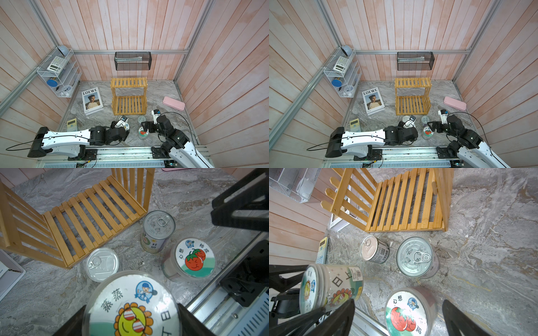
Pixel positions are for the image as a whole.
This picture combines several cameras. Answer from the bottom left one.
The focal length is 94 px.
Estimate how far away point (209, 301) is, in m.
0.23
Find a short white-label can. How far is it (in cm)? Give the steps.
Position in the image: (101, 264)
Edges: (87, 273), (116, 254)
Span in the image = sqrt((116 - 87)^2 + (273 - 254)^2) = 35 px
Physical span: about 7.4 cm
Depth = focal length * physical span / span in the image = 94 * 7.4 / 35 = 19.9 cm
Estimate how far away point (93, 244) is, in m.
0.27
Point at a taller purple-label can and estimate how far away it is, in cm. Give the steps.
Position in the image: (158, 226)
Edges: (142, 222), (167, 239)
Span in the image = sqrt((167 - 142)^2 + (239 - 222)^2) = 30 px
Physical span: about 6.6 cm
Depth = focal length * physical span / span in the image = 94 * 6.6 / 30 = 20.7 cm
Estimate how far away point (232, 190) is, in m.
0.14
